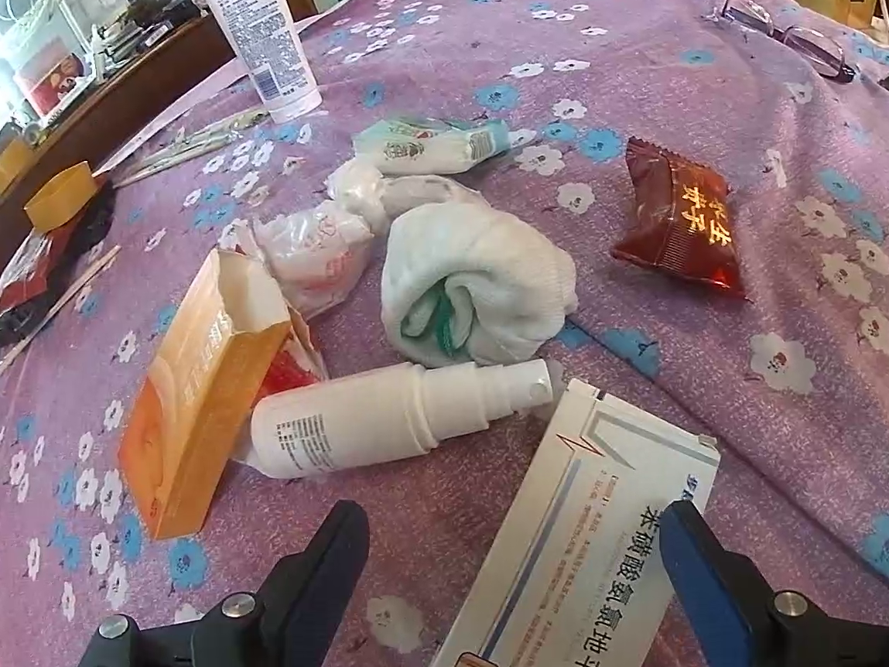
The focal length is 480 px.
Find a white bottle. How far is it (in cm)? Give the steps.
Location: (395, 412)
Opposite edges: (384, 367), (403, 457)
Size in pixels = √((403 − 384)² + (457 − 367)²) = 92 px
True size ≈ 2.8 cm
Distance = focal length × true size / size in pixels = 480 × 2.8 / 92 = 14.6 cm
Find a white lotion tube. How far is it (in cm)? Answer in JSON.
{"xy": [275, 46], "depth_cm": 24.8}
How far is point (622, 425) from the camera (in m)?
0.133
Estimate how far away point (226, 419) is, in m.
0.133
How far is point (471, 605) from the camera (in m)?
0.118
